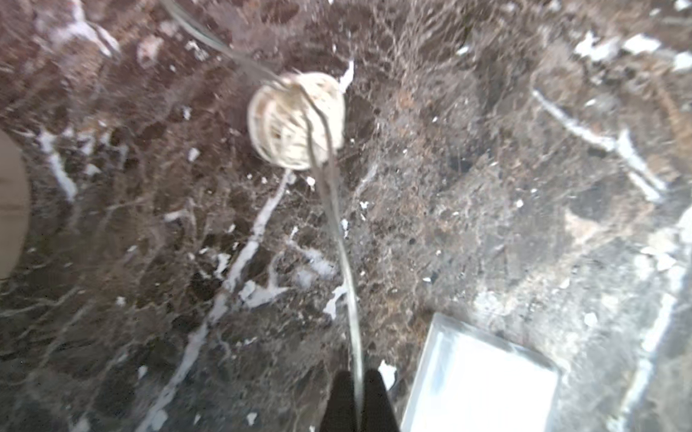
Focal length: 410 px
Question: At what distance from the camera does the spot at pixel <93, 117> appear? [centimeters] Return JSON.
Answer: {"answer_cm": 20.6}

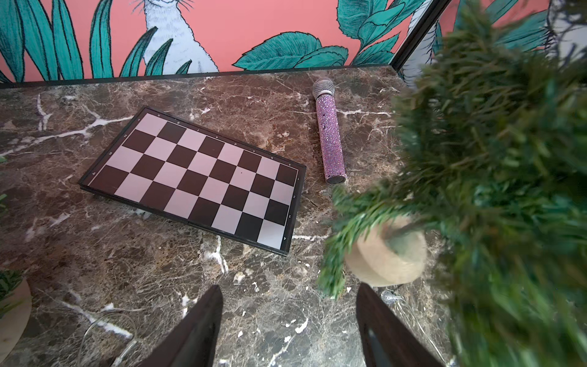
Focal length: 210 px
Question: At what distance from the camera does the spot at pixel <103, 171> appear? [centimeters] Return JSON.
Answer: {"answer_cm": 26.9}

